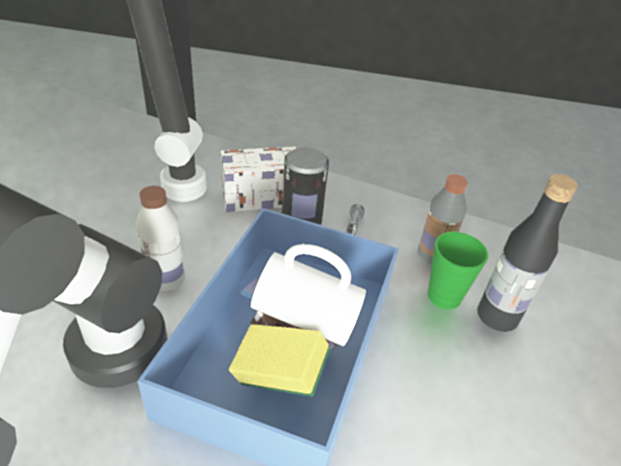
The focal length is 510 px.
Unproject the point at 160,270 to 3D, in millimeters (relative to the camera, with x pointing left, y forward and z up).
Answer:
(160, 558, -40)

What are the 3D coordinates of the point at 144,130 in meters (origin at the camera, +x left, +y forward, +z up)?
(0.317, 0.995, 0.195)

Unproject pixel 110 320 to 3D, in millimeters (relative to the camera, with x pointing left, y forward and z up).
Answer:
(197, 514, -86)

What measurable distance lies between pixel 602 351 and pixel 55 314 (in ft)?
2.349

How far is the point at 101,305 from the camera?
49.4 centimetres

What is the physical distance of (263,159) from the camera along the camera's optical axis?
0.818 metres

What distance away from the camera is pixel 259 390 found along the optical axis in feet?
1.956

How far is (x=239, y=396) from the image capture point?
0.589 meters

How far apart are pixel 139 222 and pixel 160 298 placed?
11.4 cm

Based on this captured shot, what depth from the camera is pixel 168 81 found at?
2.375ft

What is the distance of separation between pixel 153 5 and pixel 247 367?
466 mm

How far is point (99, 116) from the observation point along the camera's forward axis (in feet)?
3.342

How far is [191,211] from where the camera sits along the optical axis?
829mm

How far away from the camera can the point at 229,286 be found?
0.681 metres

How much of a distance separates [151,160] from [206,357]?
437 mm

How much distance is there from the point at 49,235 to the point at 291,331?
25.6 centimetres

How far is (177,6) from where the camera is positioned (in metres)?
1.750

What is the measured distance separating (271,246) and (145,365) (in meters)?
0.255
